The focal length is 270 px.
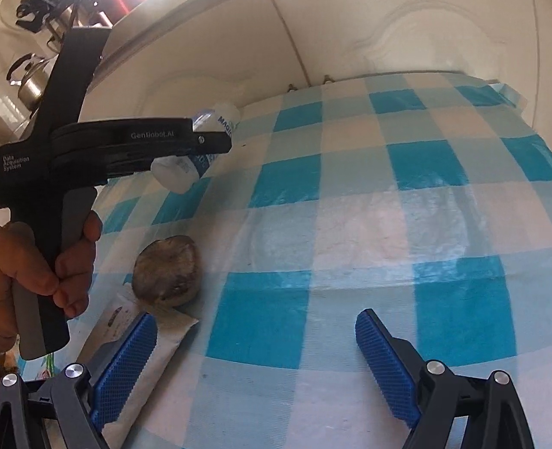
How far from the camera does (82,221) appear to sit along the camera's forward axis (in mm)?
130

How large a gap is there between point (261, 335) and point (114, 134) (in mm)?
130

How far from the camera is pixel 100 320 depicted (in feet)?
0.545

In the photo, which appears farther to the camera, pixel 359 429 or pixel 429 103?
pixel 429 103

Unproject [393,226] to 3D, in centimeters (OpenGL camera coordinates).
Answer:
(7.1, -0.1, -14.8)

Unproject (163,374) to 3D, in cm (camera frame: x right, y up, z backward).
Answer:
(-6.8, -9.1, -13.3)

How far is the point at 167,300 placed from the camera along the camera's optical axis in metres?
0.136

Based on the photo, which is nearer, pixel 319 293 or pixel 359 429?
pixel 359 429

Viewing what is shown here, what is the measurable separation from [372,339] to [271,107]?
30.6 centimetres

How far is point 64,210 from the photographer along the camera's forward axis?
0.382 feet

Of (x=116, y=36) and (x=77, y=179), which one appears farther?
(x=116, y=36)

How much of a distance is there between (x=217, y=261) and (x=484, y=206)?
0.185m

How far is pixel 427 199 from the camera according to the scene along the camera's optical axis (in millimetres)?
151

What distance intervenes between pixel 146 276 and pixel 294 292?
98 millimetres

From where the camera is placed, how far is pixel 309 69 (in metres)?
0.316

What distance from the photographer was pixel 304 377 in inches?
4.33

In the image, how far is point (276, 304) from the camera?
0.142 metres
